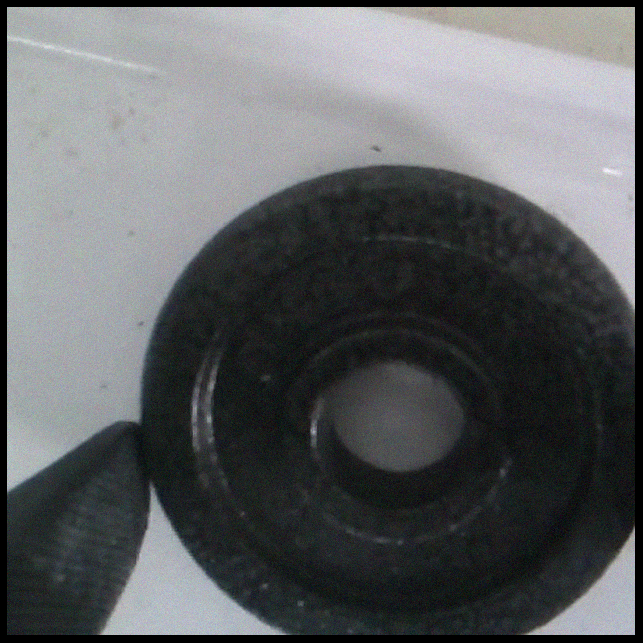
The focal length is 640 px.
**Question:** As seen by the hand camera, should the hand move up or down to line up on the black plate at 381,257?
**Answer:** Up

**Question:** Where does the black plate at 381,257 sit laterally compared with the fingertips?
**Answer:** 0.3 cm to the left

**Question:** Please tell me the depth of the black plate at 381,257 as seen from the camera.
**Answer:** About 10.1 cm

